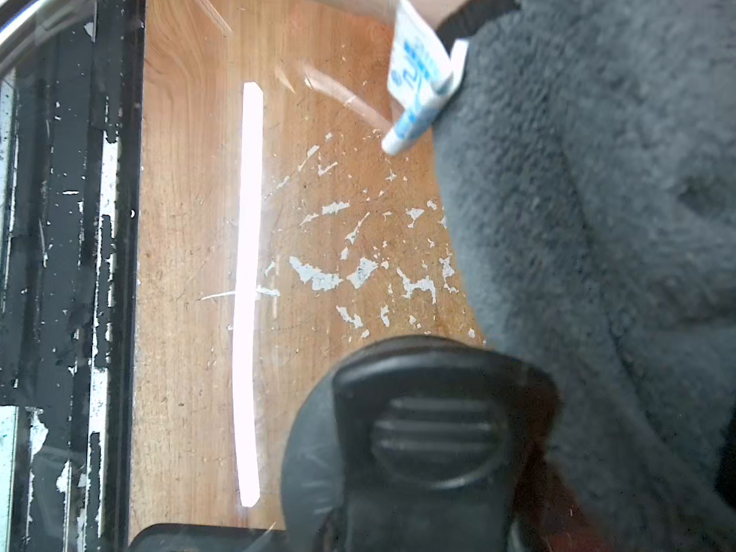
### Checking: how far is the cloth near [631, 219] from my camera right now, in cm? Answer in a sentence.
Relative to the camera, the cloth near [631, 219] sits at a depth of 7.1 centimeters.

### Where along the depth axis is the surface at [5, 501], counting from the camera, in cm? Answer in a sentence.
The camera is separated from the surface at [5, 501] by 29.4 centimeters.

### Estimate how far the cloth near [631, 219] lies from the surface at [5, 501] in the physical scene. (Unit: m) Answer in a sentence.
The actual distance between the surface at [5, 501] and the cloth near [631, 219] is close to 0.364 meters.

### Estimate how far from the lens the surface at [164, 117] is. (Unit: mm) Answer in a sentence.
The surface at [164, 117] appears at a camera distance of 336 millimeters.

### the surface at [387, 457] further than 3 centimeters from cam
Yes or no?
Yes.

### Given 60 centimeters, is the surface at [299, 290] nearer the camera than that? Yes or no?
Yes.

